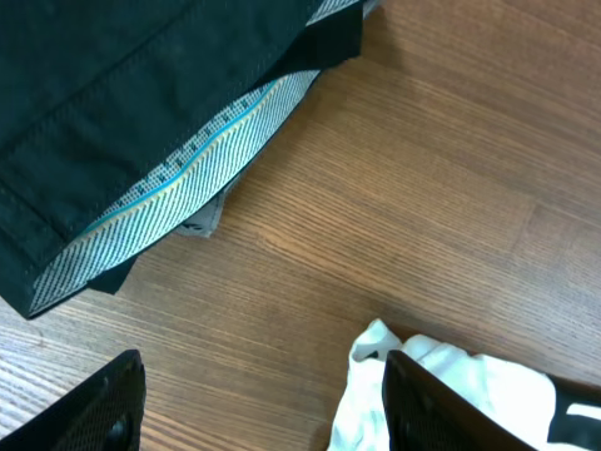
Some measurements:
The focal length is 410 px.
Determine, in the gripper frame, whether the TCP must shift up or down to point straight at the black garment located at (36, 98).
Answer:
up
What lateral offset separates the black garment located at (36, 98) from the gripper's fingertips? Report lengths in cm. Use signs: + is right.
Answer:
-7.7
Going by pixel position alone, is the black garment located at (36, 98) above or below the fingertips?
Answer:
Above.
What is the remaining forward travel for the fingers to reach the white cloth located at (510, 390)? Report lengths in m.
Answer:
0.115
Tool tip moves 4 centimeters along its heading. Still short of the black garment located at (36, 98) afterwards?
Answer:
Yes.
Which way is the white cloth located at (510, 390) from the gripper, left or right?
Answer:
right
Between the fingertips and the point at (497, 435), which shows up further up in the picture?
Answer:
The fingertips.
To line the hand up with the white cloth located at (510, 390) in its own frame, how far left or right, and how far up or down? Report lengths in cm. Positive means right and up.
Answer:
(15.6, -13.5)
